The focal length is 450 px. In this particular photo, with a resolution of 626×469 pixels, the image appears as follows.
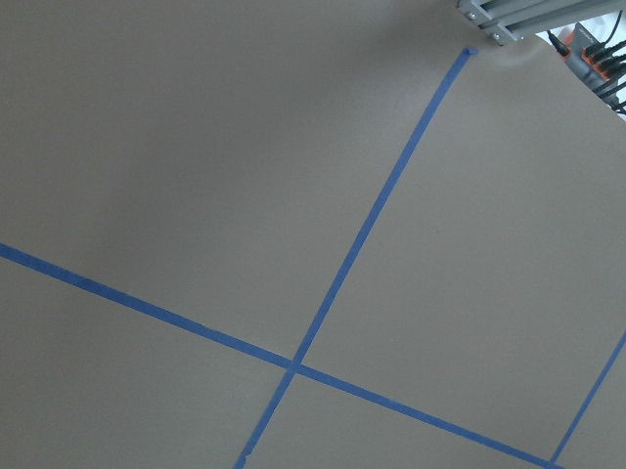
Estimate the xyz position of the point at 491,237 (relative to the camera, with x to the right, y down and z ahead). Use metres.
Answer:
(0.191, 0.001, 0.488)

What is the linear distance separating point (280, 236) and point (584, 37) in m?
0.468

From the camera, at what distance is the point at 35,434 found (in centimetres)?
38.6

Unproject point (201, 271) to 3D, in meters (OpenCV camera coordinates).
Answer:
(-0.099, 0.030, 0.402)

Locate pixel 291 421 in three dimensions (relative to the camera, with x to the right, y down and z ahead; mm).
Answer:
(-22, 186, 458)

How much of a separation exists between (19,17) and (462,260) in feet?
1.450

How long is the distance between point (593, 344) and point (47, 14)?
0.663m

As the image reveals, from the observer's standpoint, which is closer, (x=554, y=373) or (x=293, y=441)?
(x=293, y=441)

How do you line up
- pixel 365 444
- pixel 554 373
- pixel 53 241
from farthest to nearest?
pixel 554 373, pixel 365 444, pixel 53 241

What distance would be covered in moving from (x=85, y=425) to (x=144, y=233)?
0.588 ft

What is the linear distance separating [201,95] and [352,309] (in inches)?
9.58

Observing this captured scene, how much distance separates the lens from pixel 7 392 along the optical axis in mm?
373

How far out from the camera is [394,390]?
0.489 m

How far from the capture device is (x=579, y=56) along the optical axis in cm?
56.1

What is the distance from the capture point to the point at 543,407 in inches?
22.10

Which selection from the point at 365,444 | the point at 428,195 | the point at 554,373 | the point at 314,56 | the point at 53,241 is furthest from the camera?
the point at 554,373

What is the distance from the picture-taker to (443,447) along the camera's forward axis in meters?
0.525

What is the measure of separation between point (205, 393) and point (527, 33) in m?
0.440

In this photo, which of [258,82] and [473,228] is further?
[473,228]

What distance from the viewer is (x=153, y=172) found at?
374 millimetres

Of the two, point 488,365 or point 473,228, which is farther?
point 488,365

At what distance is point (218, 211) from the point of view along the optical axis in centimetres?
39.7

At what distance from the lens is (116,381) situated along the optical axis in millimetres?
398
